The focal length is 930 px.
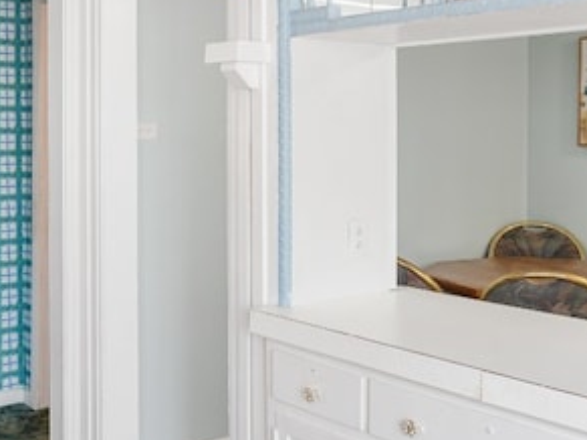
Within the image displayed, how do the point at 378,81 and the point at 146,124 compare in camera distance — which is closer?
the point at 378,81

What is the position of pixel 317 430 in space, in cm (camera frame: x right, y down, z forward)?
(6, 53, 237)

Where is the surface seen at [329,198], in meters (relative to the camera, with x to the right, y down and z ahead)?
(0.10, -0.06, 2.66)

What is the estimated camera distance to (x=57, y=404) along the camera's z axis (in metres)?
3.59

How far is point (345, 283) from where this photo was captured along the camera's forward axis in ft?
8.88

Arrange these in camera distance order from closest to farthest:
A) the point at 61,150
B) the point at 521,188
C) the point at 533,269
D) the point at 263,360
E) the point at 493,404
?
the point at 493,404 < the point at 263,360 < the point at 61,150 < the point at 533,269 < the point at 521,188

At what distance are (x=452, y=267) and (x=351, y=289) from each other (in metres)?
2.01

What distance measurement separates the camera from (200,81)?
382 cm

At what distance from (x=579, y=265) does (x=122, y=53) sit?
2.57 metres

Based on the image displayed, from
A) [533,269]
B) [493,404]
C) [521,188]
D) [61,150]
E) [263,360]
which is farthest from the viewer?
[521,188]

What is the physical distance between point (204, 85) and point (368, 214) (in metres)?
1.35

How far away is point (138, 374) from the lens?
360 centimetres

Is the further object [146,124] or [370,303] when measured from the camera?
[146,124]

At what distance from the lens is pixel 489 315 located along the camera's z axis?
8.11 ft

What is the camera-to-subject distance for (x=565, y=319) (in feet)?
7.94

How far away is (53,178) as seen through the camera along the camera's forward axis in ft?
11.5

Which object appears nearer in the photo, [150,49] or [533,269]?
[150,49]

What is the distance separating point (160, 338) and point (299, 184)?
1.45m

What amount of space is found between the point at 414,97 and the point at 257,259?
2.45 meters

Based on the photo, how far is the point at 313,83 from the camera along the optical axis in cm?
259

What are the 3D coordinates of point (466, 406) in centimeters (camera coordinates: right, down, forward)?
(36, 39, 195)

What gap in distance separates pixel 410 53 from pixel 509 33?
2.66 meters

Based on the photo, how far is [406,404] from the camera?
2.10m
